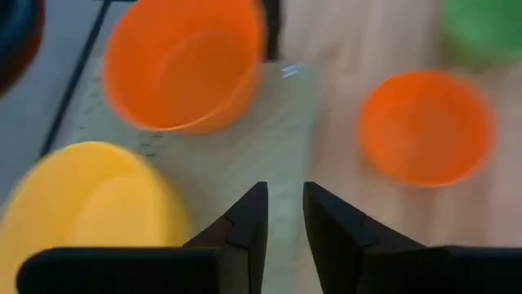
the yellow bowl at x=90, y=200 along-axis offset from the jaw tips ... 10.6 centimetres.
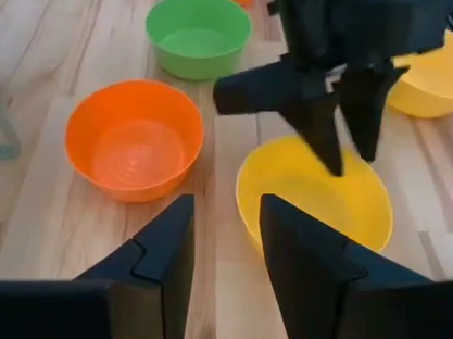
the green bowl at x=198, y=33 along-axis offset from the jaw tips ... 38.1 centimetres.
